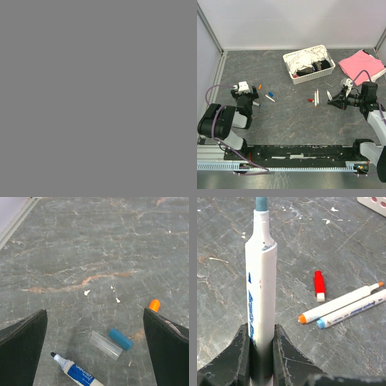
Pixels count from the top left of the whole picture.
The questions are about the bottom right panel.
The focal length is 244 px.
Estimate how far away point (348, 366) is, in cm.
27.0
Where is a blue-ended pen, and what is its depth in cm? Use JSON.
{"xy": [358, 307], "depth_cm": 28.6}
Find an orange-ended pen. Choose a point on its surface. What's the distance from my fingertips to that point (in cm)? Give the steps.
Where the fingertips would meet: at (262, 329), depth ~ 15.0 cm
Orange-ended pen: at (340, 303), depth ~ 29.3 cm
Forward = object depth - fingertip depth = 29.3 - 15.0 = 14.3 cm
Right of the fingertips ~ 9.2 cm
Down from the fingertips ~ -1.6 cm
Total distance = sqrt(forward**2 + right**2 + down**2) = sqrt(14.3**2 + 9.2**2 + (-1.6)**2) = 17.1 cm
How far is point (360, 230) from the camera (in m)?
0.341
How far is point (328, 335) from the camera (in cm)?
28.9
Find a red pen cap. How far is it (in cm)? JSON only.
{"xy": [319, 285], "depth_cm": 30.3}
